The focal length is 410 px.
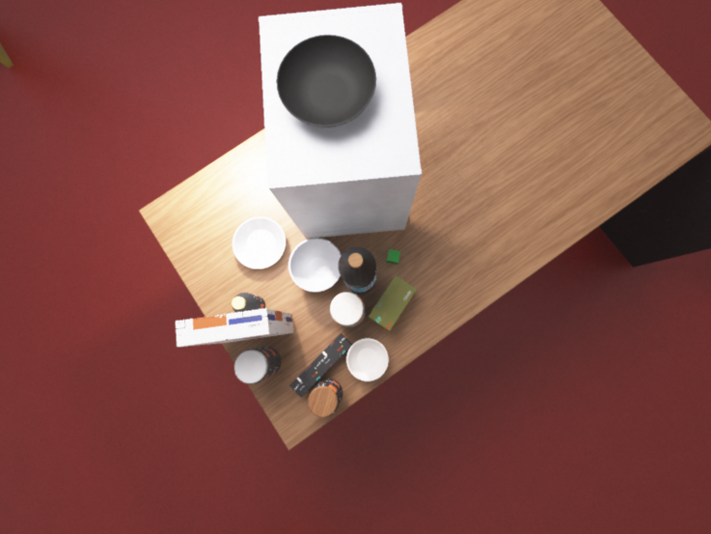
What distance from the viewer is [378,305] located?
108.3 centimetres

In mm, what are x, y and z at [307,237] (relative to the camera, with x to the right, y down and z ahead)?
(-139, -86, 1181)

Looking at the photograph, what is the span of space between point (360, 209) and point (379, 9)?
1.339 feet

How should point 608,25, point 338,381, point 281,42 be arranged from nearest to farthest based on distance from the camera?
point 281,42, point 338,381, point 608,25

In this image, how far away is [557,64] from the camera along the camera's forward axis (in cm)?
124.7

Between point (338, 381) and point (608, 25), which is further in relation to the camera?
point (608, 25)

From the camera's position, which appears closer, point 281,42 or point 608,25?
point 281,42

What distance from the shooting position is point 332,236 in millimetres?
1195

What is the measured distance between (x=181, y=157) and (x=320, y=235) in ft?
4.32

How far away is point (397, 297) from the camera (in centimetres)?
108.4

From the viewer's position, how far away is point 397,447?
1855mm

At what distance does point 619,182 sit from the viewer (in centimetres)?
118.2

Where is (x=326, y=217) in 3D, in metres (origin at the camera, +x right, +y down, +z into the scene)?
(-0.071, -0.120, 1.002)

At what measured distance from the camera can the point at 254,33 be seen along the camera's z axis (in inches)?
86.83

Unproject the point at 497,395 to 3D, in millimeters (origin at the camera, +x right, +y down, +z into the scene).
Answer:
(647, 586, 1869)

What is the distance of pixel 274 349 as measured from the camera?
3.752 ft

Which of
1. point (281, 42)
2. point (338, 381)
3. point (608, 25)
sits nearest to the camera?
point (281, 42)

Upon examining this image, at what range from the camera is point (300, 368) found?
1143mm

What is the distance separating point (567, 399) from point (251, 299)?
155.2 cm

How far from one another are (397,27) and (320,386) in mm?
806

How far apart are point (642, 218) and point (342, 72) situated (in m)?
1.51

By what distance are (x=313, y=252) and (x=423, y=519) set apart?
137.1 centimetres
